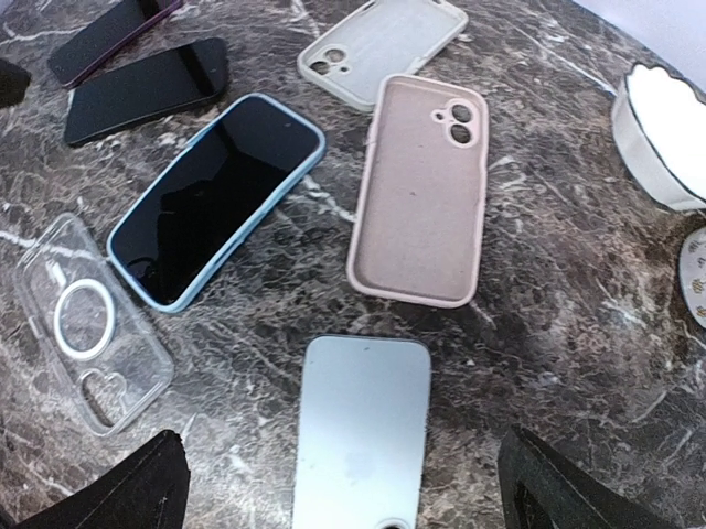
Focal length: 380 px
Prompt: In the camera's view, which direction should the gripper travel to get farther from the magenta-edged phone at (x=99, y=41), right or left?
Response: Right

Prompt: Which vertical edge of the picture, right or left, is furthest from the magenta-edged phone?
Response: Right

